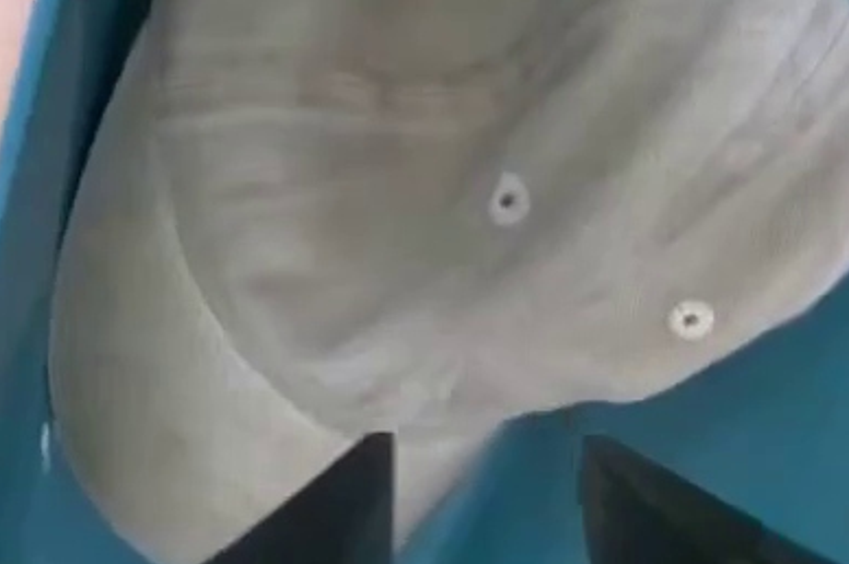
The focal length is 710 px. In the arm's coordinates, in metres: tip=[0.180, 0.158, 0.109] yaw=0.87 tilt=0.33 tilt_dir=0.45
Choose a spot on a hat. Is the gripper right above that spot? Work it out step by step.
Hat: pixel (489, 171)
Where the gripper would land: (437, 360)
Error right in the image ≈ 0.011 m
Error up in the image ≈ 0.035 m
Image right, in the arm's axes = (cos(yaw), sin(yaw)) = (cos(0.87), sin(0.87)) = (0.645, 0.764)
Image up, in the arm's axes = (-sin(yaw), cos(yaw)) = (-0.764, 0.645)
Move = error right · image right + error up · image up = 0.011 · (0.645, 0.764) + 0.035 · (-0.764, 0.645) = (-0.020, 0.031) m
New position = tip + move = (0.180, 0.158) + (-0.020, 0.031) = (0.160, 0.189) m
Length of the move = √((-0.020)² + 0.031²) = 0.037 m
Lined up (within 0.02 m)? 0.037 ≥ 0.02, so no
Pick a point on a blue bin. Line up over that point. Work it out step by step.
Blue bin: pixel (806, 429)
Where the gripper would land: (437, 360)
Error right in the image ≈ 0.094 m
Error up in the image ≈ -0.033 m
Image right, in the arm's axes = (cos(yaw), sin(yaw)) = (cos(0.87), sin(0.87)) = (0.645, 0.764)
Image up, in the arm's axes = (-sin(yaw), cos(yaw)) = (-0.764, 0.645)
Move = error right · image right + error up · image up = 0.094 · (0.645, 0.764) + (-0.033) · (-0.764, 0.645) = (0.086, 0.051) m
New position = tip + move = (0.180, 0.158) + (0.086, 0.051) = (0.266, 0.209) m
Length of the move = √(0.086² + 0.051²) = 0.100 m
Lined up already (within 0.02 m)? 0.100 ≥ 0.02, so no
